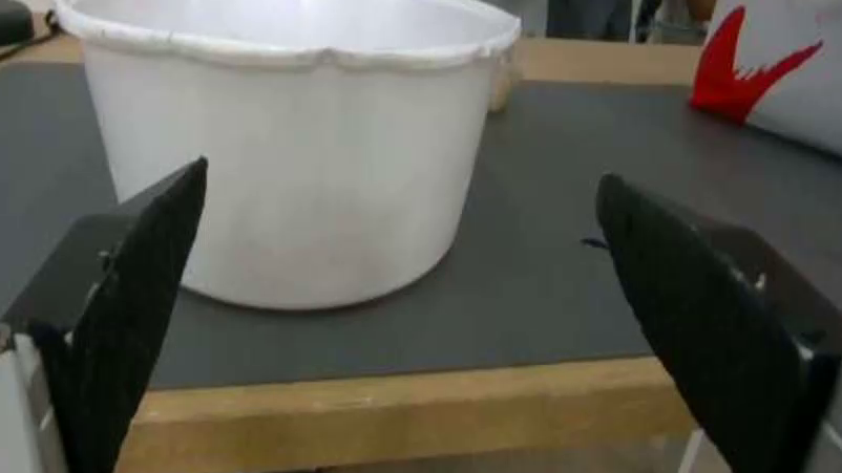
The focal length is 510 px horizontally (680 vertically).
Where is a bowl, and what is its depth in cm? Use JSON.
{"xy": [298, 127], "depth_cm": 18.8}
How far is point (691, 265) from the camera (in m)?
0.093
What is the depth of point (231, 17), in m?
0.359
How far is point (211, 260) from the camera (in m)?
0.219
